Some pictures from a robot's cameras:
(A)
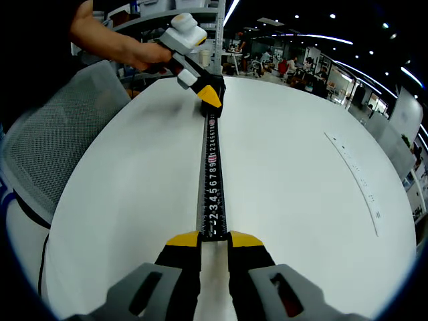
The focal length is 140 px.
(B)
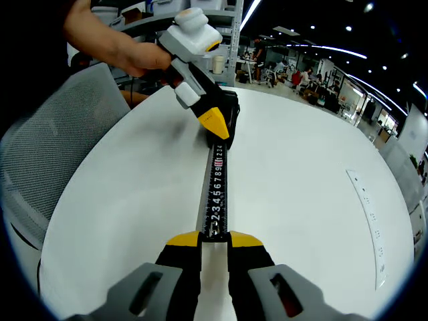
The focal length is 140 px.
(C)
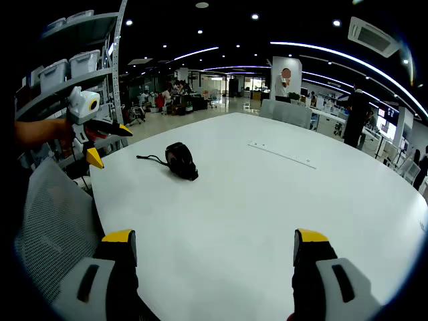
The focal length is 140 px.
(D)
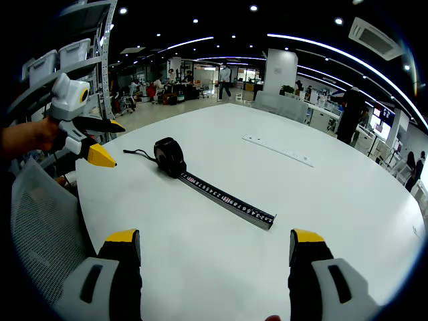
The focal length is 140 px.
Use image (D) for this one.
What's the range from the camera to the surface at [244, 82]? 188.6in
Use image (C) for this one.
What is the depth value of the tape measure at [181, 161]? 14.1in
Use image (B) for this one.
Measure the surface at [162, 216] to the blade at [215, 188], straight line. 2.8in
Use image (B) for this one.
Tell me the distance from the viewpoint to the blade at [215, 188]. 6.3in
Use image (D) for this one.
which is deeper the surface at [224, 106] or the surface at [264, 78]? the surface at [264, 78]
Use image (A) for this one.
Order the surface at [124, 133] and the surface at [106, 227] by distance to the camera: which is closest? the surface at [106, 227]
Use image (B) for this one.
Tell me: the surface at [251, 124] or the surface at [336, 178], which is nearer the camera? the surface at [336, 178]
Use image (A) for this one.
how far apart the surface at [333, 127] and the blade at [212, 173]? 17.5in
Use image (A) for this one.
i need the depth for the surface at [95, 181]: 6.2in
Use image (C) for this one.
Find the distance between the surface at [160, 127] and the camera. 127.9in
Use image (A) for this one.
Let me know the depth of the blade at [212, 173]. 6.7in
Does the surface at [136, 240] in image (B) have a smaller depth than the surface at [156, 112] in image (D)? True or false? true
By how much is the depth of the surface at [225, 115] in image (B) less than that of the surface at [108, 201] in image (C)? 3.3in
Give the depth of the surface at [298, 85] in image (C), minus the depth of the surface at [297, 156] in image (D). 121.4in
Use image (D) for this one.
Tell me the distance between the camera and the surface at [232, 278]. 6.2in
